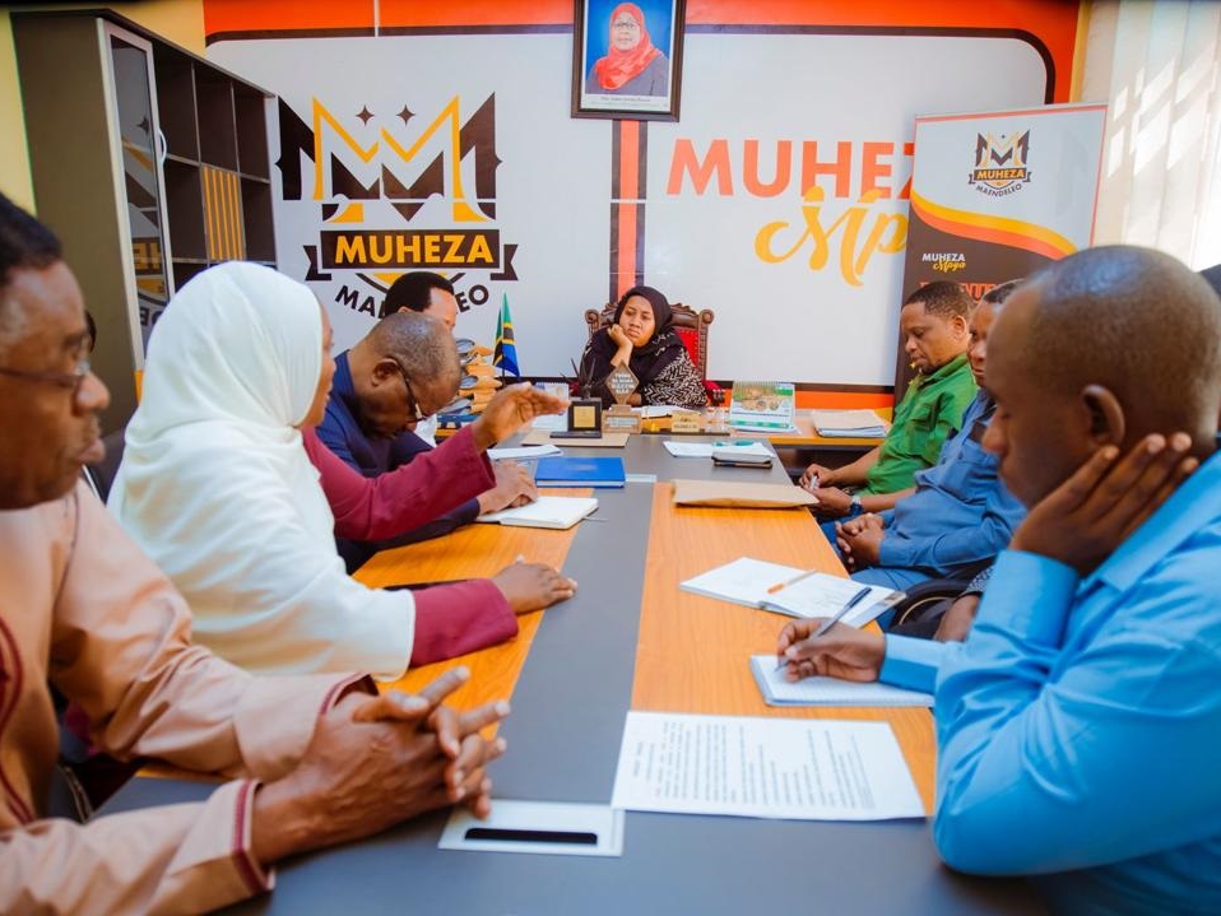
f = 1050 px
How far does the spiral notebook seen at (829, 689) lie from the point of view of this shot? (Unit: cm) Roughly 90.9 cm.
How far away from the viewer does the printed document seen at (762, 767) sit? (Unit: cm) Approximately 79.8 cm.
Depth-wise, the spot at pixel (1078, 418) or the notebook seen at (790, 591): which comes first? the spot at pixel (1078, 418)
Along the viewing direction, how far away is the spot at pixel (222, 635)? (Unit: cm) About 90.9 cm from the camera.
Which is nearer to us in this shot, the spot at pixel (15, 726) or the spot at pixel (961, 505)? The spot at pixel (15, 726) sits closer.
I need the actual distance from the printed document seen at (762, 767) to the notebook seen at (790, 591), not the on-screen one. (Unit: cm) Somewhere around 36.4 cm.
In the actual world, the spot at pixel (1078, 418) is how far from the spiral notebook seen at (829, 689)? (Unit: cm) 34.3 cm
